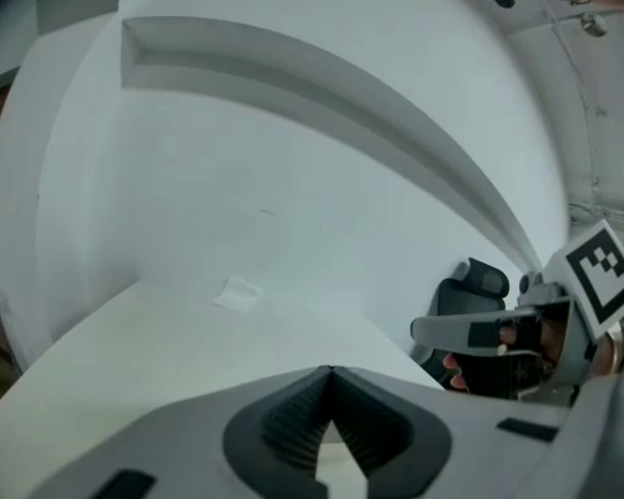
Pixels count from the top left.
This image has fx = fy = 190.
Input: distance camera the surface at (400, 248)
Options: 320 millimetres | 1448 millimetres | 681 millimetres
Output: 681 millimetres
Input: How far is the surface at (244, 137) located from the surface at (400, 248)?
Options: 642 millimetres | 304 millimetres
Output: 642 millimetres
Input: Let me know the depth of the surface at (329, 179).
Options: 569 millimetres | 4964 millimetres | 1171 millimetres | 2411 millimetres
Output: 569 millimetres
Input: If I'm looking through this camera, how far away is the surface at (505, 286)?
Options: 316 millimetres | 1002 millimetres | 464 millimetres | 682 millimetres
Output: 682 millimetres
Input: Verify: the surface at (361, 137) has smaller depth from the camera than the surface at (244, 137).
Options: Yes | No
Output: No
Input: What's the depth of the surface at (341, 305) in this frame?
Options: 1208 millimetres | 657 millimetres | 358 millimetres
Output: 657 millimetres
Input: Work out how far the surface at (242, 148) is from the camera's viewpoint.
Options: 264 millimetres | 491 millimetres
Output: 491 millimetres
